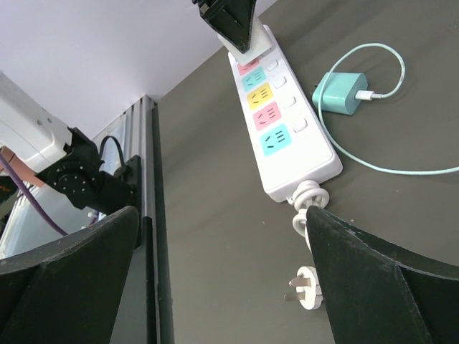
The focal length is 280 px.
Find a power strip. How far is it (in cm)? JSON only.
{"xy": [294, 150], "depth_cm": 29.1}
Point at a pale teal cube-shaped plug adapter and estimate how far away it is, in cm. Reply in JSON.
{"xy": [343, 85], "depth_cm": 29.7}
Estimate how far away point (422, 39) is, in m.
0.299
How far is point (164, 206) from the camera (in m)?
0.435
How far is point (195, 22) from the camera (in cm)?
59.0
